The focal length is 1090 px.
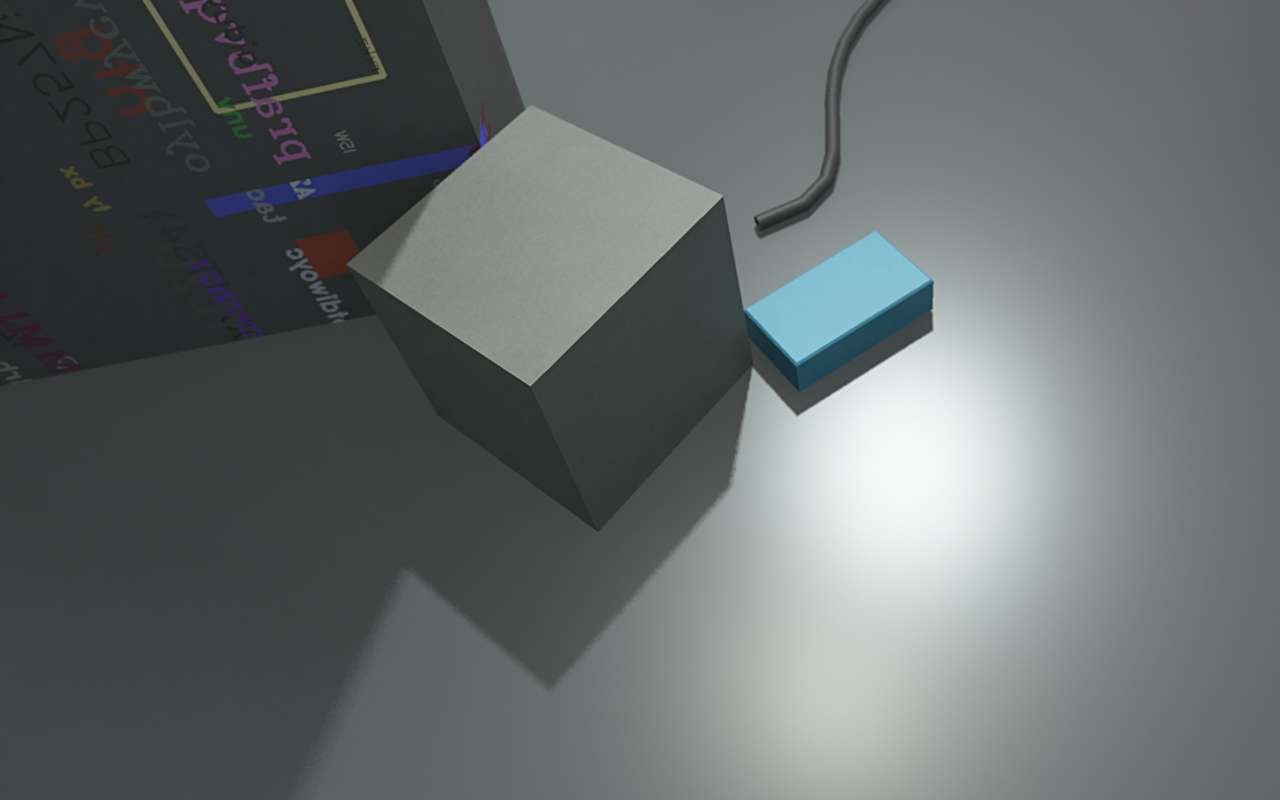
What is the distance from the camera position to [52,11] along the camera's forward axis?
0.19m

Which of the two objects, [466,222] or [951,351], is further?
[951,351]

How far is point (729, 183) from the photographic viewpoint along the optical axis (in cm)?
26.8

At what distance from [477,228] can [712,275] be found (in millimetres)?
45

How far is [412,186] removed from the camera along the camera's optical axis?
233mm

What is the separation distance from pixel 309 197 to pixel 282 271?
2.5cm

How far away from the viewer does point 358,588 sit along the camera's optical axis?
0.22 meters

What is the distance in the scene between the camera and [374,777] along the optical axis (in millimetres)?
198

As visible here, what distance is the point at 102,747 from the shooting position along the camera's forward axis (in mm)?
212

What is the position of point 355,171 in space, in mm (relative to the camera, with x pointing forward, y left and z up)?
(228, 59, 48)

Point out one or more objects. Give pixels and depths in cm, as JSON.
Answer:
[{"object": "block", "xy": [839, 310], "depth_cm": 22.6}]

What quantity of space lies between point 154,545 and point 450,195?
0.339ft

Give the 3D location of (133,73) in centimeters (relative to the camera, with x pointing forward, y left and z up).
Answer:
(20.5, 9.5, 6.1)

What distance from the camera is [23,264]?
0.24 m

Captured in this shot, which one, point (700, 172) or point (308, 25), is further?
point (700, 172)

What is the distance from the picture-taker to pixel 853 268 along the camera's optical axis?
0.23m

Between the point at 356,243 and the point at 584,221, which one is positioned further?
the point at 356,243

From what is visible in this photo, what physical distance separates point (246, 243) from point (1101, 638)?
19.1 cm
